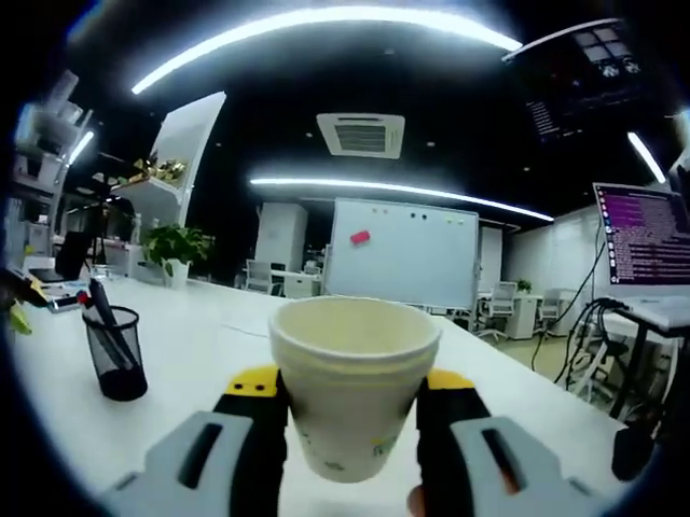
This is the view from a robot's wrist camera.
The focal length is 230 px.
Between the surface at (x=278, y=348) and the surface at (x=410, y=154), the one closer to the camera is the surface at (x=278, y=348).
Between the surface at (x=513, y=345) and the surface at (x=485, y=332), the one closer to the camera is the surface at (x=513, y=345).
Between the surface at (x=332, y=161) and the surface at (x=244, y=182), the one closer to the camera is the surface at (x=332, y=161).
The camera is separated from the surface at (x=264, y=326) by 0.57 m.
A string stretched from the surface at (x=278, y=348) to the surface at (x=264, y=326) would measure 0.57 m.
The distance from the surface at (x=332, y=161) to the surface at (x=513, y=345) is 4.13 m.
